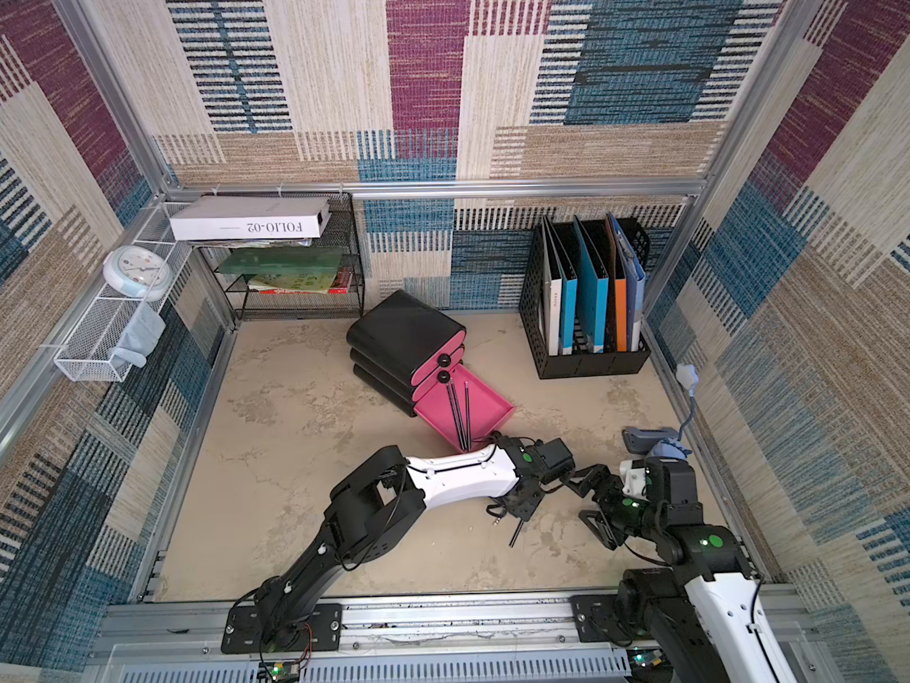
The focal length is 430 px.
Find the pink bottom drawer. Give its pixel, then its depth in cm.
(488, 407), 101.9 cm
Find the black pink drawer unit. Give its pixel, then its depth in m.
(415, 365), 0.886 m
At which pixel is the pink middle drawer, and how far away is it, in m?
(429, 381), 0.948 m
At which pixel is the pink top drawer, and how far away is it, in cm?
(443, 352), 92.9 cm
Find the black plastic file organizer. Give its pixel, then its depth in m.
(578, 308), 0.916 m
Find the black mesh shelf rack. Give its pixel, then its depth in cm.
(321, 277), 104.3 cm
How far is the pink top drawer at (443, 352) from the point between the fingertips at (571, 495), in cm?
37.3
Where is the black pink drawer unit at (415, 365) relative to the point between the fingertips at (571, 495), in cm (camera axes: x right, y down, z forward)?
-28.9, -23.8, 9.0
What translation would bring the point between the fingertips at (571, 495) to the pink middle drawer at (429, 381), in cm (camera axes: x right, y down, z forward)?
-25.8, -20.0, 15.3
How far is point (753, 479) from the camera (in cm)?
87.2
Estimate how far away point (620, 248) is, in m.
0.932
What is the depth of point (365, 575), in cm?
80.8
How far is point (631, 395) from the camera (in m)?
1.052
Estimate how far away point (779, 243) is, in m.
0.789
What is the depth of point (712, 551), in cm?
53.8
